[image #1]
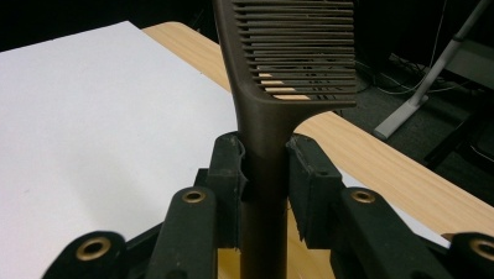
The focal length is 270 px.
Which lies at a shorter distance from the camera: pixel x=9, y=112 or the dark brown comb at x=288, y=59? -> The dark brown comb at x=288, y=59.
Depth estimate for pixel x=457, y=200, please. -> ~0.282 m.
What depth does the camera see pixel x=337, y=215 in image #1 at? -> ~0.069 m.
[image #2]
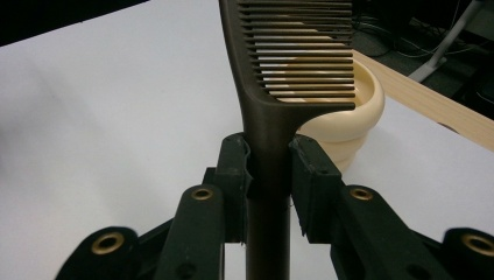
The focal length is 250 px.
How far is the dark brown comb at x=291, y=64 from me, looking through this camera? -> ~0.082 m.
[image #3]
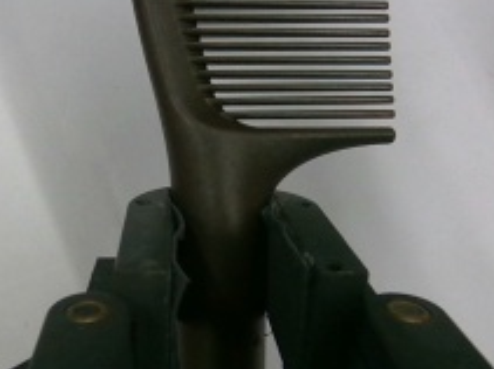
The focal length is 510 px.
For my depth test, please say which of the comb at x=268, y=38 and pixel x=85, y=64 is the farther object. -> Pixel x=85, y=64.
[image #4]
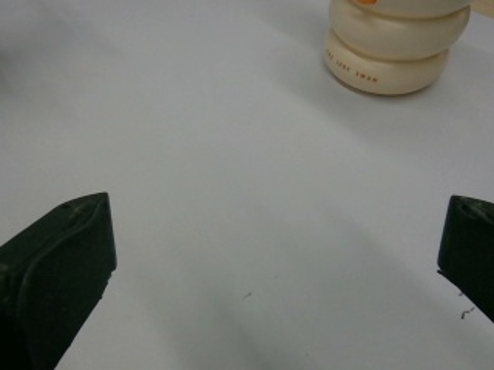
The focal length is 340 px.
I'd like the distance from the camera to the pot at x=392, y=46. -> ~0.237 m.
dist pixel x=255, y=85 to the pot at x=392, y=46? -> ~0.111 m.
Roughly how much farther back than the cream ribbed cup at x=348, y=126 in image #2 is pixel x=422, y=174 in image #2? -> ~0.074 m.
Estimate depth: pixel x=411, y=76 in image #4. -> ~0.255 m.
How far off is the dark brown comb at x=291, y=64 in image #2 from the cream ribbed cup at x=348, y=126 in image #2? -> ~0.137 m.
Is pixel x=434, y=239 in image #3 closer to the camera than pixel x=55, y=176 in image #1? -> Yes.
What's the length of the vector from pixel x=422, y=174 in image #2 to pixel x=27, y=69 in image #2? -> ~0.539 m.
